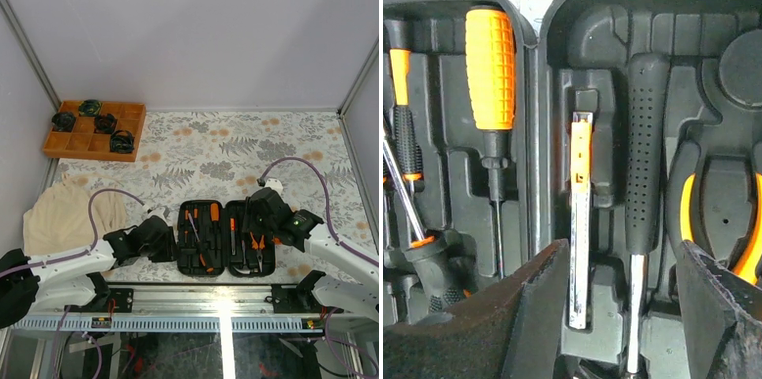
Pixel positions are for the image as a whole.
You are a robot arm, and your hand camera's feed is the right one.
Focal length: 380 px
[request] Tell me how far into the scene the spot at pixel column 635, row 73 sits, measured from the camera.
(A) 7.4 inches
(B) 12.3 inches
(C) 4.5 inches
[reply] A
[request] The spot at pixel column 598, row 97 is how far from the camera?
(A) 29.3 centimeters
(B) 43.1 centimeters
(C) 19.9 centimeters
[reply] C
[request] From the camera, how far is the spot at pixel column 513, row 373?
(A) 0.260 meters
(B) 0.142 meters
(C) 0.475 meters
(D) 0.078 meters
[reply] D
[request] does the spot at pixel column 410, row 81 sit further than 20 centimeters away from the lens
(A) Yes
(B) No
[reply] A
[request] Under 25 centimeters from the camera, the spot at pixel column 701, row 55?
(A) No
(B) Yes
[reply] B
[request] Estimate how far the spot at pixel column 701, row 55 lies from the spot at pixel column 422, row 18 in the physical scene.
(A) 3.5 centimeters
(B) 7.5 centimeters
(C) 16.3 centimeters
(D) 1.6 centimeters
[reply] C
